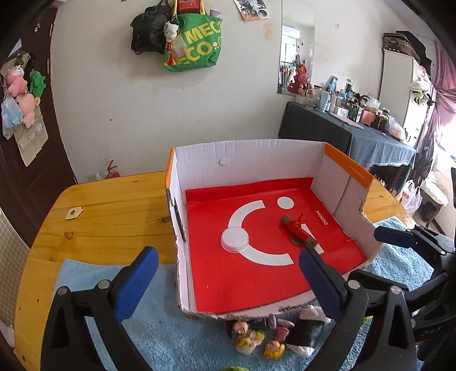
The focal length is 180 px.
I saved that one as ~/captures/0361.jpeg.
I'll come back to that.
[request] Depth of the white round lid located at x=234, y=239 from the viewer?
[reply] about 0.239 m
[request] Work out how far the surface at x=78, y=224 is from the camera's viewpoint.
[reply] about 0.263 m
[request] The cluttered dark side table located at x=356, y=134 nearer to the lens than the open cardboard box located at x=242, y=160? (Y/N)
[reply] N
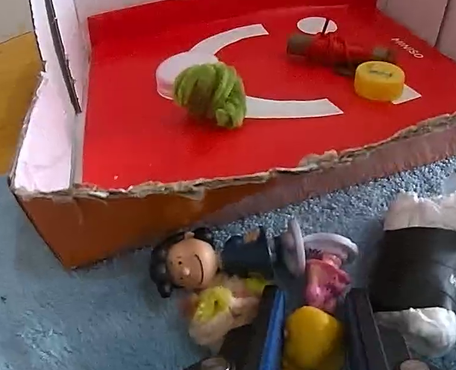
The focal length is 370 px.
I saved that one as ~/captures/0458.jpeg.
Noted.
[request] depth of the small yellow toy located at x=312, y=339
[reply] about 0.097 m
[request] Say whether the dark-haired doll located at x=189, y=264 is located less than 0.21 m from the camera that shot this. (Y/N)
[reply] Y
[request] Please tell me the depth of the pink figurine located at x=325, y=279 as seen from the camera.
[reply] about 0.114 m
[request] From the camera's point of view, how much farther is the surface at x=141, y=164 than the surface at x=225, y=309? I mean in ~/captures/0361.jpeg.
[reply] about 1.080 m
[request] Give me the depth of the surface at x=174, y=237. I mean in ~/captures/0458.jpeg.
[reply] about 0.127 m
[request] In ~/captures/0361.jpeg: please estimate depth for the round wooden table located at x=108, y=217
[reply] about 0.284 m
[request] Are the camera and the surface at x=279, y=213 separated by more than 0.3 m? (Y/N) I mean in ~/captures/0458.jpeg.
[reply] N
